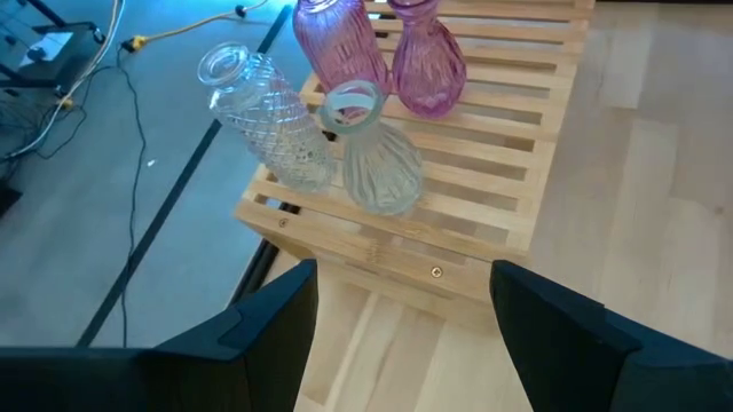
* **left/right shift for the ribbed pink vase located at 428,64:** Right 34 mm.
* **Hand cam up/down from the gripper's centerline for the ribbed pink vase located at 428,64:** Up.
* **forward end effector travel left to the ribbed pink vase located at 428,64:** 204 mm.
